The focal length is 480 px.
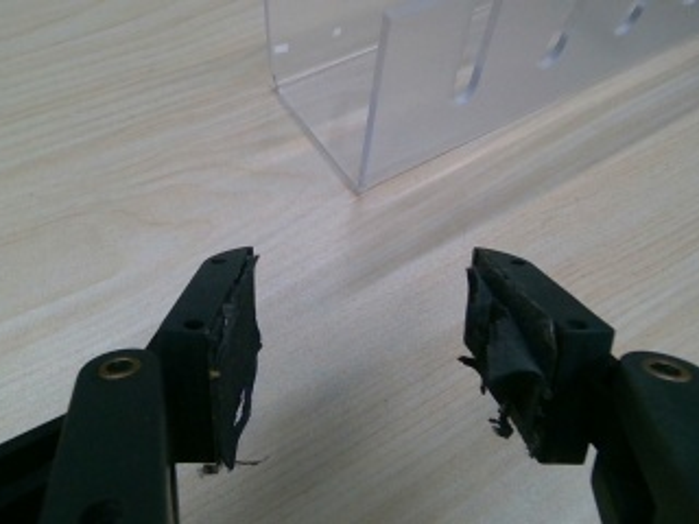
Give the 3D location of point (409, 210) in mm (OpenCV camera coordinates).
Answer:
(22, -19, 181)

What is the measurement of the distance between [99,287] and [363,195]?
101 millimetres

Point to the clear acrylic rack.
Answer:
[470,75]

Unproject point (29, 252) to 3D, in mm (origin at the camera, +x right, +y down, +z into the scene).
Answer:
(-115, -4, 163)

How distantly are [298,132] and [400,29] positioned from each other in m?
0.087

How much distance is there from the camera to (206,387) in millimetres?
74

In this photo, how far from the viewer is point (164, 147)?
191 mm

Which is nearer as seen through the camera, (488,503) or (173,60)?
(488,503)

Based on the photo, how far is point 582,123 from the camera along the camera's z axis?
21.5 cm

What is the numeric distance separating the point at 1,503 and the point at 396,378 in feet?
0.364

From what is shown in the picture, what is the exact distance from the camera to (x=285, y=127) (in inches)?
7.84

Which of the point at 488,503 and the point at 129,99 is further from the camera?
the point at 129,99

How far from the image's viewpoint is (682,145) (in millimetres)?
214

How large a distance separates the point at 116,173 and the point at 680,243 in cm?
22.0

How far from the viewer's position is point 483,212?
185 mm

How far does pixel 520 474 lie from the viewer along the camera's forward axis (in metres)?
0.142

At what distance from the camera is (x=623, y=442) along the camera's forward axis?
0.213 ft
